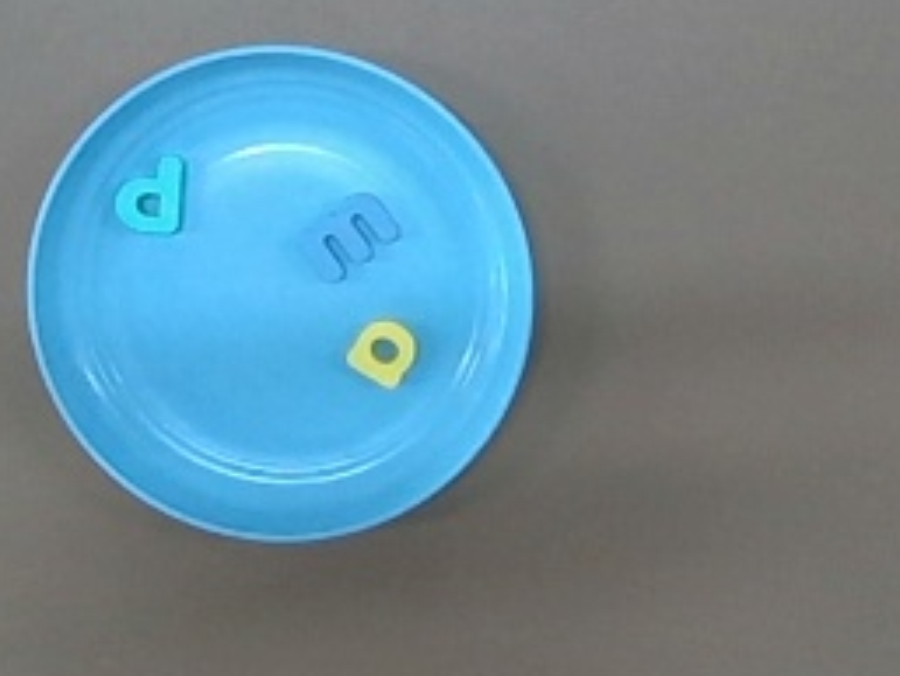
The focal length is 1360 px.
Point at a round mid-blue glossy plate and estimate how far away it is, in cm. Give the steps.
Location: (278, 260)
Edge pixels: (29, 294), (530, 294)
Span in the image = 530 - 29 = 501 px
True span ~ 19.6 cm
Depth = focal length * true span / span in the image = 1360 * 19.6 / 501 = 53.2 cm
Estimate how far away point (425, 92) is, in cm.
54.3
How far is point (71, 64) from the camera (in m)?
0.540
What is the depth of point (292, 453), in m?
0.559
